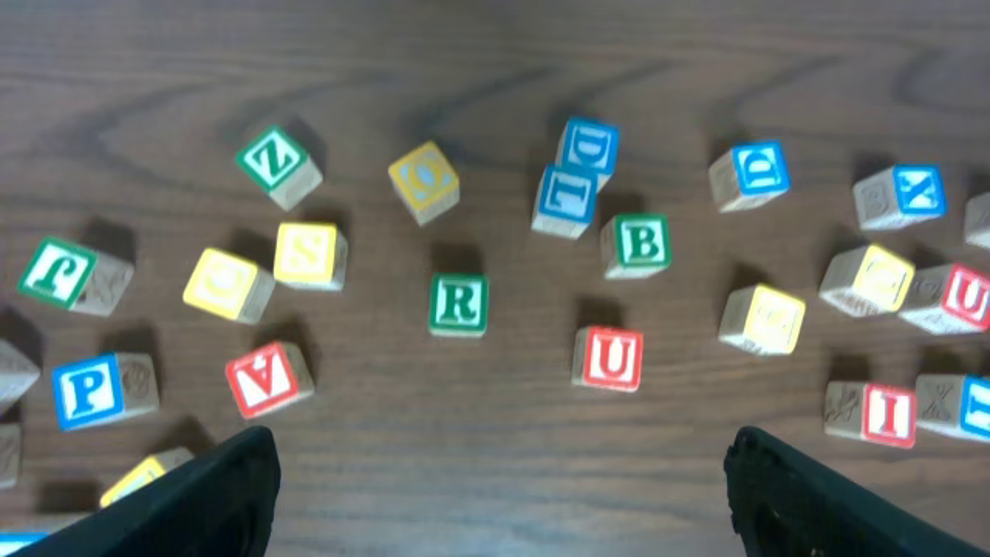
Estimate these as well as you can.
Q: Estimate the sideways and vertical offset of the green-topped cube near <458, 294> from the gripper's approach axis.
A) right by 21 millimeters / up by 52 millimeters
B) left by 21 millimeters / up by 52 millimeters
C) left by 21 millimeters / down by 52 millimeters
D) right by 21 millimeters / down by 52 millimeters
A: C
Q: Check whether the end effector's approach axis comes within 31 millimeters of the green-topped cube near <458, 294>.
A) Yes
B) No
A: B
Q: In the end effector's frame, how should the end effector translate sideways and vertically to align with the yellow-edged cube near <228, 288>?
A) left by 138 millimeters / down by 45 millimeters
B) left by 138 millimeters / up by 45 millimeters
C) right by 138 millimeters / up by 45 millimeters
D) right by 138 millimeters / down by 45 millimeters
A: A
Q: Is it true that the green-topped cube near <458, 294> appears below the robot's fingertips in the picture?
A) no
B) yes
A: A
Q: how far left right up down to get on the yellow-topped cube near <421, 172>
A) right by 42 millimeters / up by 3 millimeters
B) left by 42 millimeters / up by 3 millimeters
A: B
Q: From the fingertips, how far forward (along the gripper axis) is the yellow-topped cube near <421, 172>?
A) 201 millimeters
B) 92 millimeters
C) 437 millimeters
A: A
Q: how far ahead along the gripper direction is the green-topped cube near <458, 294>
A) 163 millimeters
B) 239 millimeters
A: A
